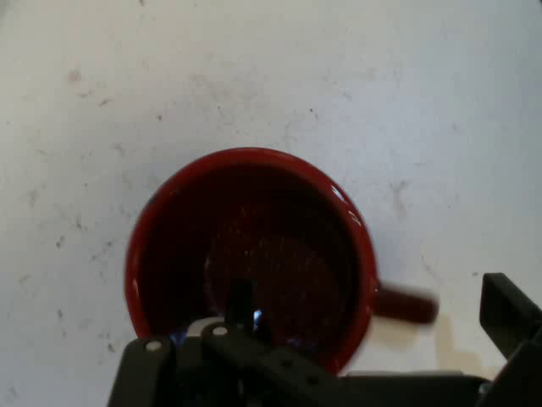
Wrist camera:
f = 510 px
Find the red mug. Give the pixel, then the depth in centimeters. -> <249, 253>, 27 cm
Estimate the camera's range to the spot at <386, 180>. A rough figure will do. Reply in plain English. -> Approximately 28 cm.
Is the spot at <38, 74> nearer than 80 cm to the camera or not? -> yep
